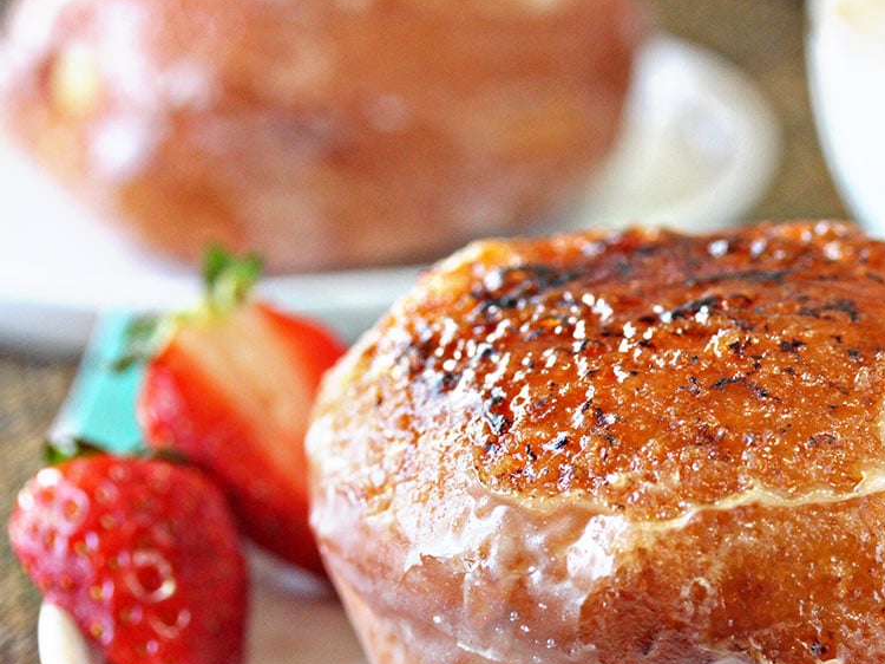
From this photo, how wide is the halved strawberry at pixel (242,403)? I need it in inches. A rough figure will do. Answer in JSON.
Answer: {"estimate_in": 1}
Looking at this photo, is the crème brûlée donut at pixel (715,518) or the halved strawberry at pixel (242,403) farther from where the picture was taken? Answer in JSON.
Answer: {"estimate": "halved strawberry"}
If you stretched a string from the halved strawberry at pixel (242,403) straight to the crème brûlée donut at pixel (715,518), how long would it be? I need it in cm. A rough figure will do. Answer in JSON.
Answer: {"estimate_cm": 8}
